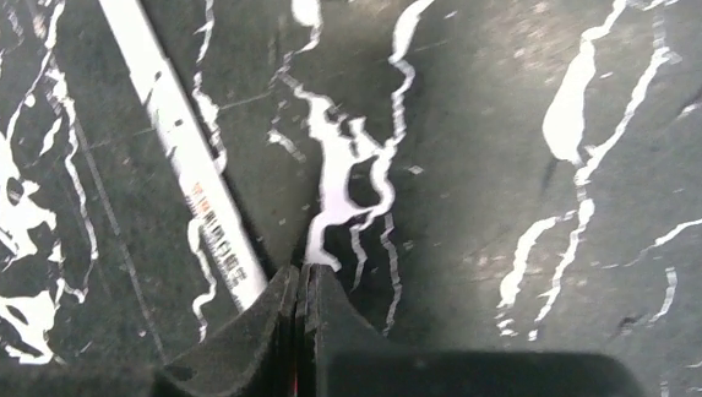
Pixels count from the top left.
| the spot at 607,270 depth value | 141 millimeters |
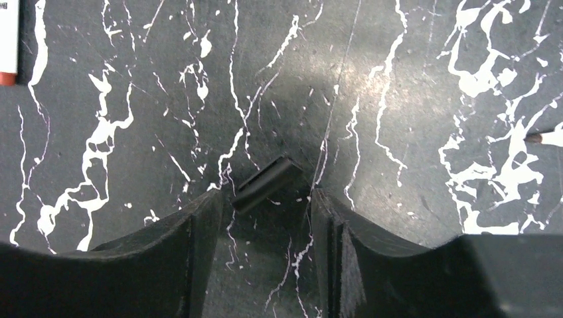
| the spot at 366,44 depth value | 137 millimeters |
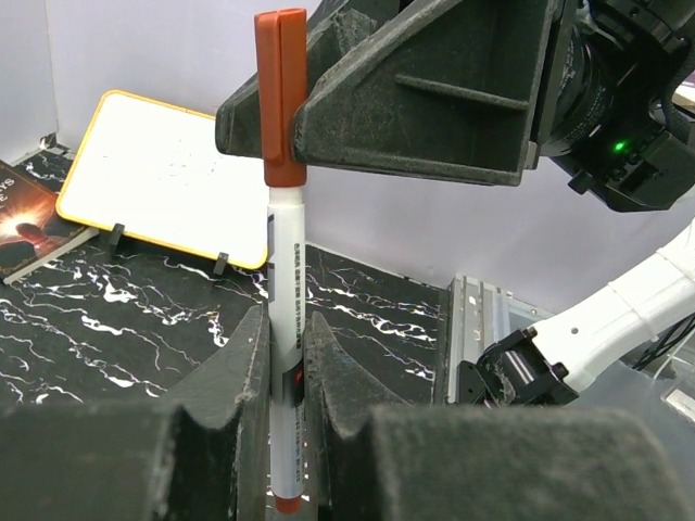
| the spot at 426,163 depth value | 133 millimeters |
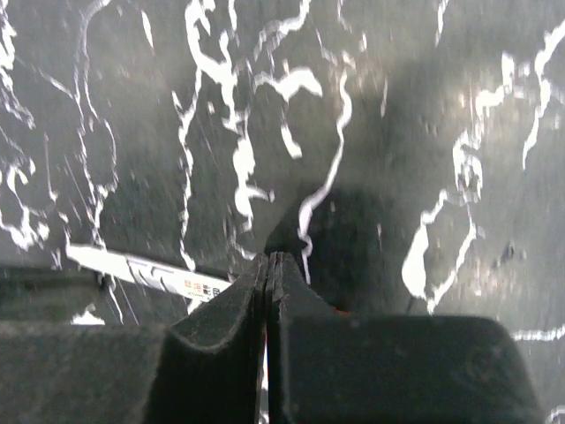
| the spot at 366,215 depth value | 139 millimeters |
